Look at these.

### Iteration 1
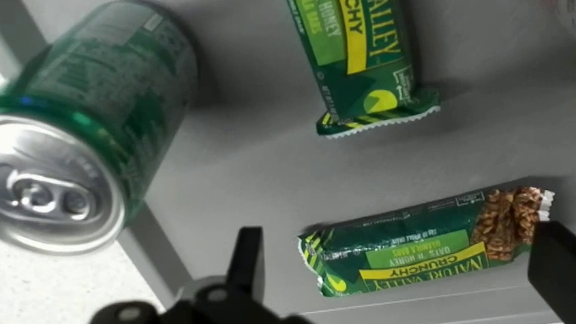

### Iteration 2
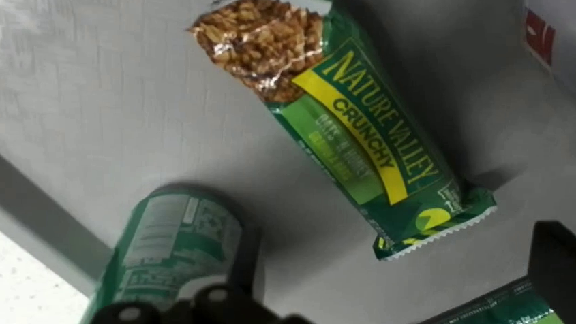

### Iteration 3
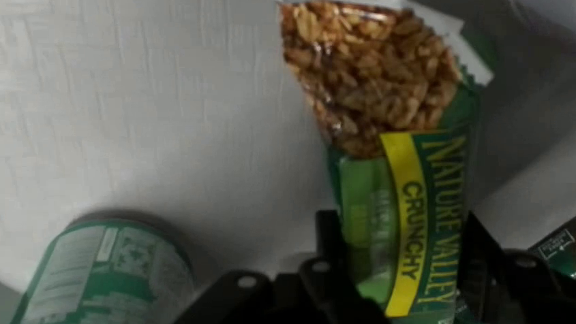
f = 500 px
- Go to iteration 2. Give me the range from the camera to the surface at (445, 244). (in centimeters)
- About 23.7 cm from the camera.
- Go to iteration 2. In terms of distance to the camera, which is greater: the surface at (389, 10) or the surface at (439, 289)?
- It would be the surface at (439, 289).
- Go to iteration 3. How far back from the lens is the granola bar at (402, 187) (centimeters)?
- 13.3 cm, roughly.
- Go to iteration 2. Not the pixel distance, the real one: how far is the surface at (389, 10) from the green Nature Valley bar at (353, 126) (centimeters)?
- My estimate is 4.3 cm.
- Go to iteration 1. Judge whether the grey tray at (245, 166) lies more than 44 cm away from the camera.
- No.
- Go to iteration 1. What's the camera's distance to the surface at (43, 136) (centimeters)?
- It's about 14.4 cm away.
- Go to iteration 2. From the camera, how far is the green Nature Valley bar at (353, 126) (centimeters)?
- That's 18.0 cm.
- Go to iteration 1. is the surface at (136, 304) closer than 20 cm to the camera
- Yes.
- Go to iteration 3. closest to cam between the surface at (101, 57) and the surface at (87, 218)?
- The closer one is the surface at (101, 57).
